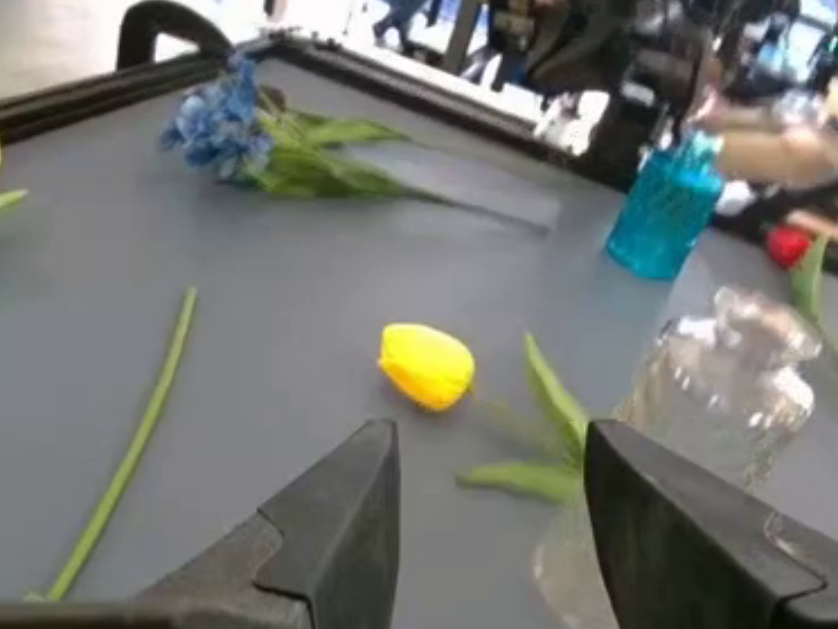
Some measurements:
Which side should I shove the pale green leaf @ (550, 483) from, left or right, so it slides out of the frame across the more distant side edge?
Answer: right
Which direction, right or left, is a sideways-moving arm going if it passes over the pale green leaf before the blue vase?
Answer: right
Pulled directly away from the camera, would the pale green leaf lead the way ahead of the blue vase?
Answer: no
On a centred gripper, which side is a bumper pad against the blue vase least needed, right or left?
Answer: left
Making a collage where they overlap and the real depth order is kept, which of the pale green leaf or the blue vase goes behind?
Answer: the blue vase
